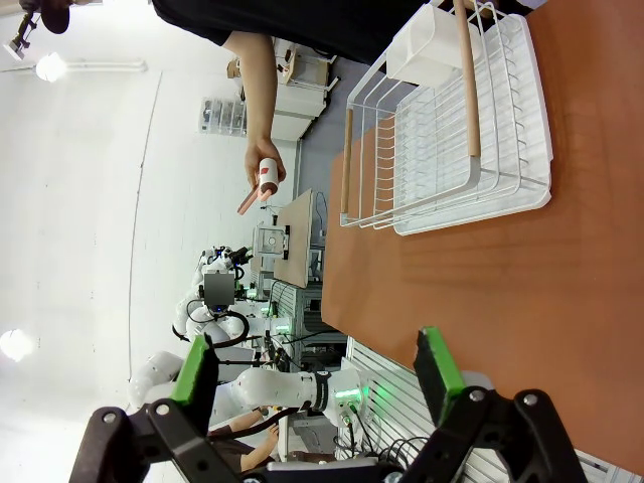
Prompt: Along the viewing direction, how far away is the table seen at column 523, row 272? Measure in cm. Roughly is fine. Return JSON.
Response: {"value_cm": 45}

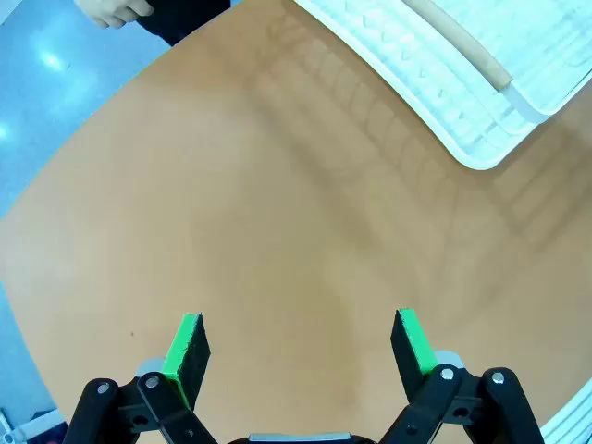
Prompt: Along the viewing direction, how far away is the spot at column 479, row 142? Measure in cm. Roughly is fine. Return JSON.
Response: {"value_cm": 29}

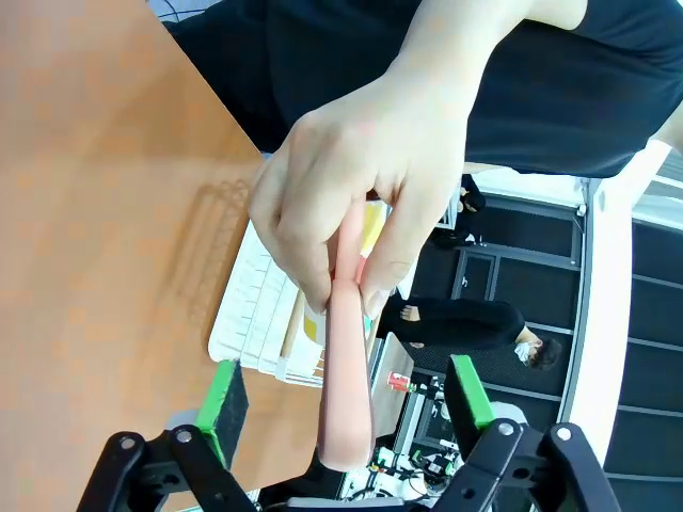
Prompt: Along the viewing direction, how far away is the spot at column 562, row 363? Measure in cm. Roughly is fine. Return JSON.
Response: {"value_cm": 418}

